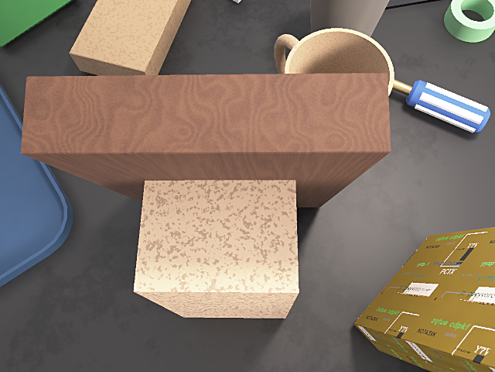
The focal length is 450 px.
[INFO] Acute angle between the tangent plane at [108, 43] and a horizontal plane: 0 degrees
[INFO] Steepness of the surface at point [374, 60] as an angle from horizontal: 89 degrees
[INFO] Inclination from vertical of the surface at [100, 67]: 0 degrees
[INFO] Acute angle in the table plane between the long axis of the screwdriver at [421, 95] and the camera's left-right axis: 29 degrees
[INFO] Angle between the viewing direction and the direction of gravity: 21 degrees
